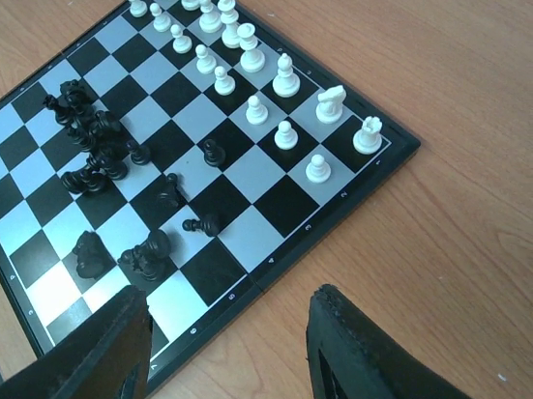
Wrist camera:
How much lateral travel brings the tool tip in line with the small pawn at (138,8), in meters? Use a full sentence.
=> The sideways correction needed to align the end effector with the small pawn at (138,8) is 0.083 m to the left.
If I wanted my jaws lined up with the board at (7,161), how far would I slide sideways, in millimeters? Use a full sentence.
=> To line the gripper up with the board at (7,161), it needs to move 185 mm to the left.
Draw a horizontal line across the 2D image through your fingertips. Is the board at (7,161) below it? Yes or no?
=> No.
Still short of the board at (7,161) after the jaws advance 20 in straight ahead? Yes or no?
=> no
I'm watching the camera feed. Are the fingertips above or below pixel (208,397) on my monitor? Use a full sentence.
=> The fingertips appear above pixel (208,397) in the 2D image.
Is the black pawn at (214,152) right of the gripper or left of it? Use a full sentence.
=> In the photo, the black pawn at (214,152) is found to the left of the gripper.
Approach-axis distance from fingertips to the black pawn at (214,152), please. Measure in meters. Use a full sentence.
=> Ignoring sideways offset, the black pawn at (214,152) is ahead of the fingertips along the approach axis by 0.175 m.
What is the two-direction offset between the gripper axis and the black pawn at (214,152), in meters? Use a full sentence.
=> The alignment correction needed for the black pawn at (214,152) in gripper coordinates is 0.011 m to the left and 0.032 m down.
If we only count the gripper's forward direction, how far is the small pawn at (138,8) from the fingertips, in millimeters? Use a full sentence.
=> Counting only the direction the gripper points, the small pawn at (138,8) is ahead of the jaw tips by 295 mm.
